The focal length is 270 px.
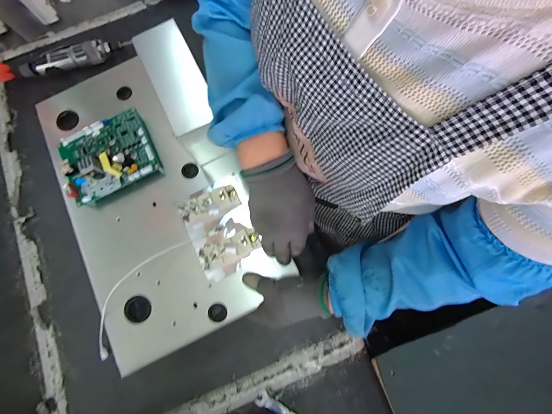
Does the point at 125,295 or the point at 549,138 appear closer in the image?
the point at 549,138

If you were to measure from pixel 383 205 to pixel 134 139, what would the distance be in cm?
43.2

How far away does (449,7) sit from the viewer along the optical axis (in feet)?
0.46

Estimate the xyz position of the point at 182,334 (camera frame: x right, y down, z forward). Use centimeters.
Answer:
(-14.4, 19.6, 42.1)

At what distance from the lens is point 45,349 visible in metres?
0.49

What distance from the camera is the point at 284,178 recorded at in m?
0.32

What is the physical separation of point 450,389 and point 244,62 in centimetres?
57.5

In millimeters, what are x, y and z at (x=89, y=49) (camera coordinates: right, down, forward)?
(-400, -337, 587)

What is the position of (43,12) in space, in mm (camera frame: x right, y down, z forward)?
(-532, -446, 627)

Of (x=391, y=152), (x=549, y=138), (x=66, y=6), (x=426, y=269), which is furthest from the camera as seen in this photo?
(x=66, y=6)

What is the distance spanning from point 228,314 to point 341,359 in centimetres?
20.5

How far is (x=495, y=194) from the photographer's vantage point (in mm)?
188

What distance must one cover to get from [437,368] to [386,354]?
8.4 centimetres

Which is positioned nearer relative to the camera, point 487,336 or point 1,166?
point 487,336

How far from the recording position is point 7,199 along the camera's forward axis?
56.0cm

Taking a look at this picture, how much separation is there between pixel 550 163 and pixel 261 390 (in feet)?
1.58

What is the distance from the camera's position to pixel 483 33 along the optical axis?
133mm

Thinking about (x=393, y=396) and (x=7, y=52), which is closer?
(x=393, y=396)

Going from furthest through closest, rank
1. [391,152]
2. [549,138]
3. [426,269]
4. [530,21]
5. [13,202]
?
[13,202]
[426,269]
[391,152]
[549,138]
[530,21]

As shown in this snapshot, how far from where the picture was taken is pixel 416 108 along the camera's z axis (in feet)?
0.56

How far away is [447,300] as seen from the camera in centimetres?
31.5

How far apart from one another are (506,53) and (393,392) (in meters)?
0.49

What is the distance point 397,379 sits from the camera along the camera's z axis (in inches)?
17.55
